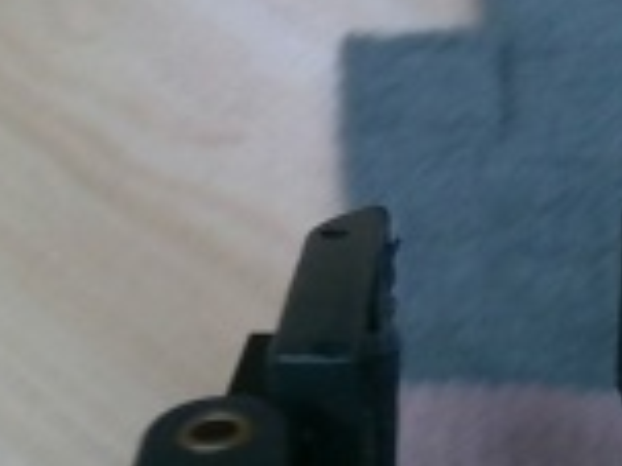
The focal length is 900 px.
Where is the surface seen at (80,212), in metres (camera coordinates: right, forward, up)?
(-0.041, 0.169, 0.004)

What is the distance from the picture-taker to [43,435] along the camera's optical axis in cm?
15.5

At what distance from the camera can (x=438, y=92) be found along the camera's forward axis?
171mm

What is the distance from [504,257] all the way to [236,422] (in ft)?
0.318

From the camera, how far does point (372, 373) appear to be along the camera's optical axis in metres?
0.077

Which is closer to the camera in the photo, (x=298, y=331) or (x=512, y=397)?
(x=298, y=331)

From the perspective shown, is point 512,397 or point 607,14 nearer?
point 512,397

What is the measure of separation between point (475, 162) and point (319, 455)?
0.332 ft

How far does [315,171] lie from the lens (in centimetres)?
16.7

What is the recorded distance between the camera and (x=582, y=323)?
0.151 m

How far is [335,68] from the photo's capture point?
0.573 feet

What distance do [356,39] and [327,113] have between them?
0.057 feet

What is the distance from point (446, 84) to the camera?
17.2 cm

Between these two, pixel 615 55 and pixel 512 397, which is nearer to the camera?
pixel 512 397

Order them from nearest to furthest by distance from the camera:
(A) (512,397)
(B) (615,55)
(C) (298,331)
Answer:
(C) (298,331) → (A) (512,397) → (B) (615,55)

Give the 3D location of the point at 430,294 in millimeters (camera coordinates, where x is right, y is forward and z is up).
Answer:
(21, 158, -11)

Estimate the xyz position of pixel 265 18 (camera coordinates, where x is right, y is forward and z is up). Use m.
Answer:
(-0.009, 0.181, 0.043)

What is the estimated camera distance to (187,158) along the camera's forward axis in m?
0.170

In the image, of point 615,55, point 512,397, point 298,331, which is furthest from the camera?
point 615,55

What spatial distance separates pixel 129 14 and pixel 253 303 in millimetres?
67

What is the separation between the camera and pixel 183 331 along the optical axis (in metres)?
0.158

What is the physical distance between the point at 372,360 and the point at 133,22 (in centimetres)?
12.6

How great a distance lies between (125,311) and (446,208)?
0.060 metres
